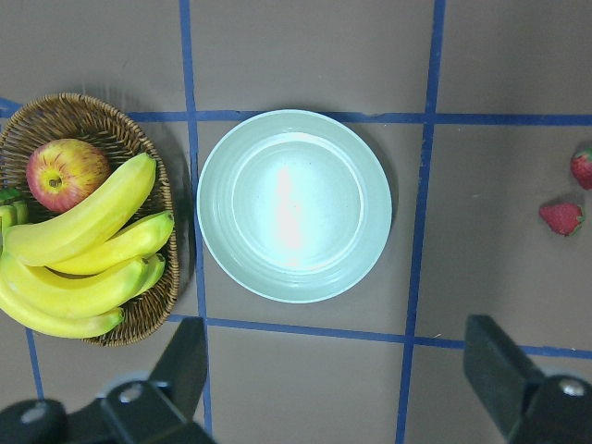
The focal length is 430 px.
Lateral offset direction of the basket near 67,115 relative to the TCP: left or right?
Left
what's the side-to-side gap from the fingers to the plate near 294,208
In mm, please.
Left: 27 mm
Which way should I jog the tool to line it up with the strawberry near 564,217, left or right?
Right
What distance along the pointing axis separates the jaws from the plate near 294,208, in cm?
Around 29.4 cm
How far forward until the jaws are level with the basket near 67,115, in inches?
Around 12.0 in
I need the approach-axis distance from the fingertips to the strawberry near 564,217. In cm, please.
Around 24.0 cm
